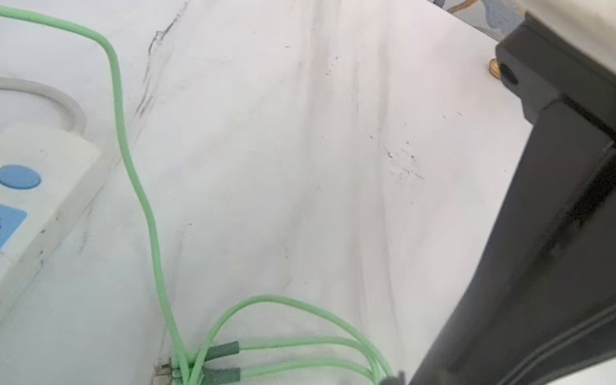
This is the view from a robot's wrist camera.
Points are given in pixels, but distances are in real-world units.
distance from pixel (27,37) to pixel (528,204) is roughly 405 mm
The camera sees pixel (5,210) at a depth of 296 mm.
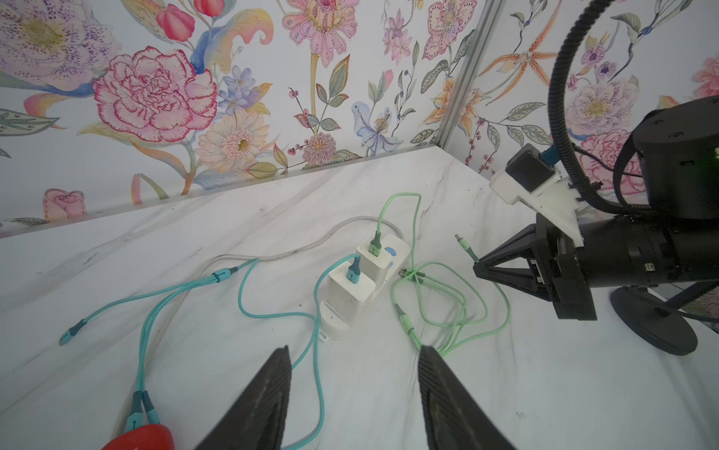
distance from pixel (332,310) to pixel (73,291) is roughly 319 mm
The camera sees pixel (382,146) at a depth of 742 mm.
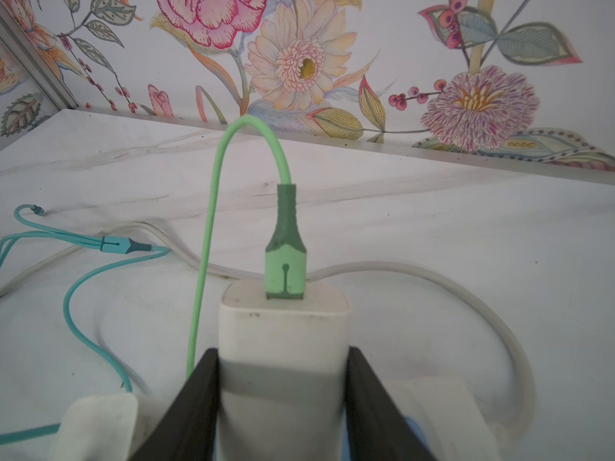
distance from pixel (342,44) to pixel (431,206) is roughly 174 mm
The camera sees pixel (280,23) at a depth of 263 mm.
